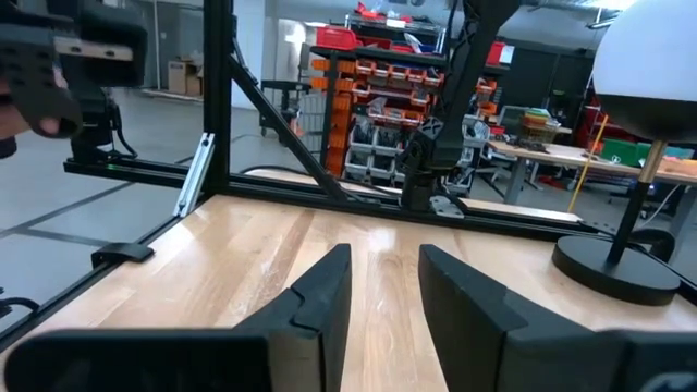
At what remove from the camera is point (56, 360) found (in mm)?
36

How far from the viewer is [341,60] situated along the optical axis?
2.335m

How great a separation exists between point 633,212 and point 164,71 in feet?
19.525

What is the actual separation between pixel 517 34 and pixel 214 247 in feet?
16.202

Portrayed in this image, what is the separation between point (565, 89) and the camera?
3.778 metres

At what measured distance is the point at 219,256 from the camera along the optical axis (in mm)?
434

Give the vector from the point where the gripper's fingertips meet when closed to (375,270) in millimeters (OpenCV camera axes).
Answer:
(21, 74, 341)

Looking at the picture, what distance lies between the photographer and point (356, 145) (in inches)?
85.34

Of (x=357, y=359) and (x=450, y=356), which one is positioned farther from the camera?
(x=357, y=359)

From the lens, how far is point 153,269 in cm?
38.9

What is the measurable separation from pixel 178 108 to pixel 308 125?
343.7cm

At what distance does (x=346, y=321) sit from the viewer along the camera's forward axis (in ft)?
0.297

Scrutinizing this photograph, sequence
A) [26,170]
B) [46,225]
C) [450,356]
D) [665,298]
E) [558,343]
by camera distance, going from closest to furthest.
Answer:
[558,343]
[450,356]
[665,298]
[46,225]
[26,170]

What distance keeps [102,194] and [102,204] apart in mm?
174

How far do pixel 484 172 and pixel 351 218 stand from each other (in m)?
3.401

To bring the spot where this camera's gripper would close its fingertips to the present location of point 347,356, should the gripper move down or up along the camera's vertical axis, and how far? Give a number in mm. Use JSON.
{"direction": "down", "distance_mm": 120}

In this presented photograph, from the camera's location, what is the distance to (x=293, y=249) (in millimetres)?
472

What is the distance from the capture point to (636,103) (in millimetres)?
418

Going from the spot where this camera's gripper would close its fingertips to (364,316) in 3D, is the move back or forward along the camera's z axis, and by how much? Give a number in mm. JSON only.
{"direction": "forward", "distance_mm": 252}

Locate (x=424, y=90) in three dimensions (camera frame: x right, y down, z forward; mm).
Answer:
(453, -656, 2158)

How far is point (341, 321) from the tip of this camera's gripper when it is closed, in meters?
0.034

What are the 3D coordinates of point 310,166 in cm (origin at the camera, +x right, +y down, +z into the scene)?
(-6.7, -5.4, 59.9)

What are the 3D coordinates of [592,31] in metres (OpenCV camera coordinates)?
(2.946, -2.028, 4.240)

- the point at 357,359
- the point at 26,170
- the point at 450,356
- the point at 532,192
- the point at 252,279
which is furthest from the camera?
the point at 532,192

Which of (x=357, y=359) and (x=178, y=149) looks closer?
(x=357, y=359)

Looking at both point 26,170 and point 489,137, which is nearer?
point 489,137

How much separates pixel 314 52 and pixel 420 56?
764mm
